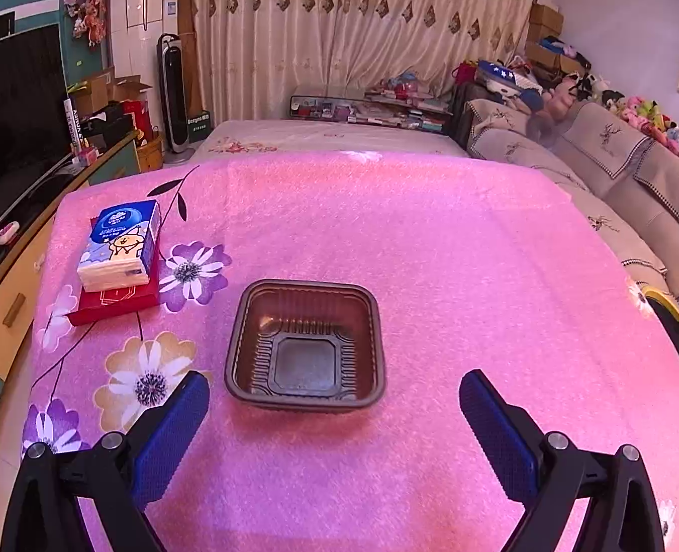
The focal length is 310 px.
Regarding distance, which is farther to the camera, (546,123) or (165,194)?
(546,123)

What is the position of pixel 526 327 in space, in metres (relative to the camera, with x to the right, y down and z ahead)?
(0.132, 0.034, 0.186)

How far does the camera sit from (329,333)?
0.164 m

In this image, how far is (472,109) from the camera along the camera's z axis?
69.43 inches

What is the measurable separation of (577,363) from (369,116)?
2.292 m

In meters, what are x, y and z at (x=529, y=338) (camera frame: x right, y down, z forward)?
(0.130, 0.041, 0.179)

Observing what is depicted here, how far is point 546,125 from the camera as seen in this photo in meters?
1.601

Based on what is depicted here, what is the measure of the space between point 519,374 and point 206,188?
275 millimetres

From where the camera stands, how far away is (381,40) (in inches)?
78.50

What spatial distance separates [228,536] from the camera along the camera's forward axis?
8.7 cm

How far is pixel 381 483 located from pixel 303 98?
2.567 meters

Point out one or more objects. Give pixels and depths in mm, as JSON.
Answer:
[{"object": "brown plastic tray", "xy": [306, 344], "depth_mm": 159}]

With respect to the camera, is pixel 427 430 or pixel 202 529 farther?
pixel 427 430

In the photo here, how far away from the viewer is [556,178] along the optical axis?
3.859ft

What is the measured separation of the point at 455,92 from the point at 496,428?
2.700m

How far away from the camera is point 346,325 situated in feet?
0.531

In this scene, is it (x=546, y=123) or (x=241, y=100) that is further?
(x=241, y=100)

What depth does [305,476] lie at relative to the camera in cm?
11.3
